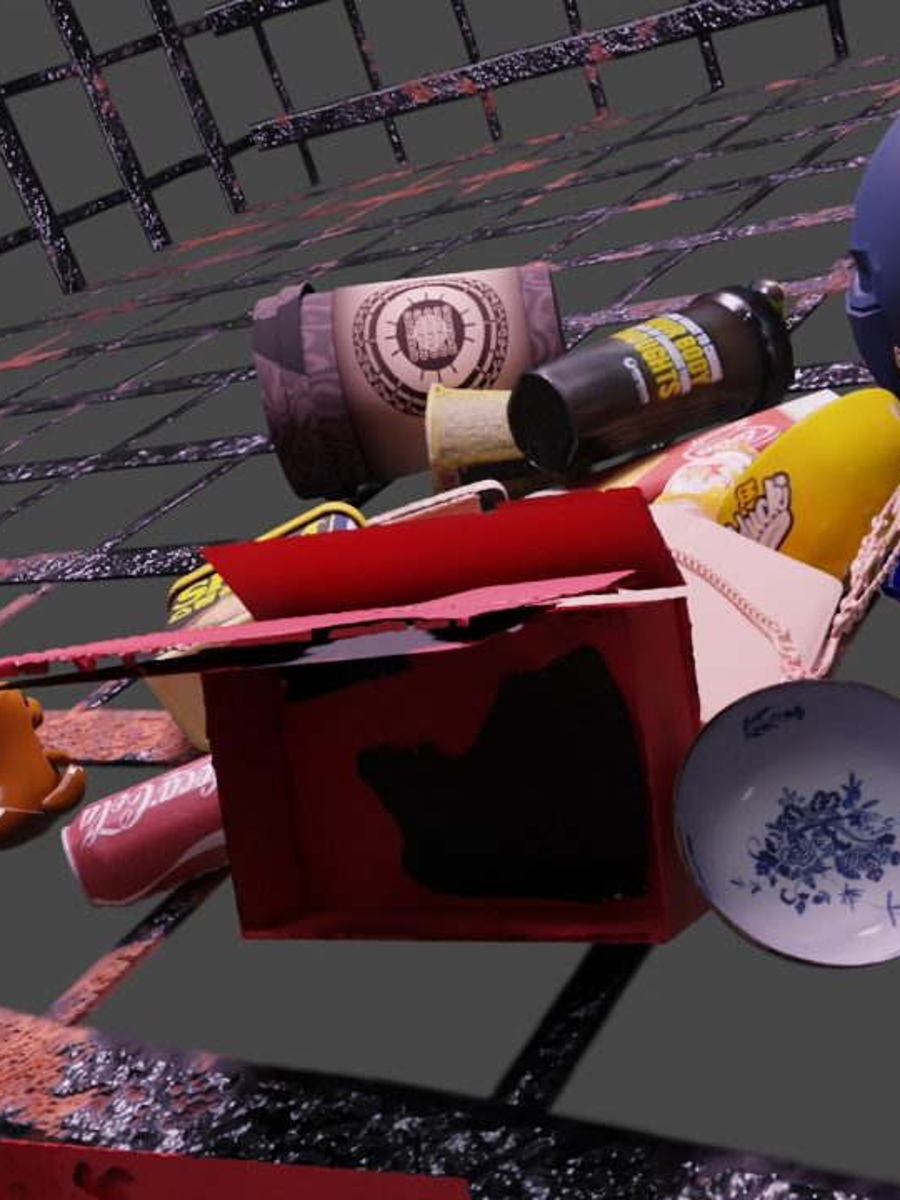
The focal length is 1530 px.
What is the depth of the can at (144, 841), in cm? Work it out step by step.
Edges: (69, 866), (219, 804)
Real span across the line of sight: about 7.9 cm
Span in the image = sqrt((219 - 69)^2 + (866 - 804)^2) = 162 px
Depth = focal length * real span / span in the image = 1530 * 7.9 / 162 = 74.6 cm
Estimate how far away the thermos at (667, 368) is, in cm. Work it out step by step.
Edges: (509, 431), (789, 333)
Real span across the line of sight: about 20.2 cm
Span in the image = sqrt((789 - 509)^2 + (431 - 333)^2) = 297 px
Depth = focal length * real span / span in the image = 1530 * 20.2 / 297 = 104.1 cm
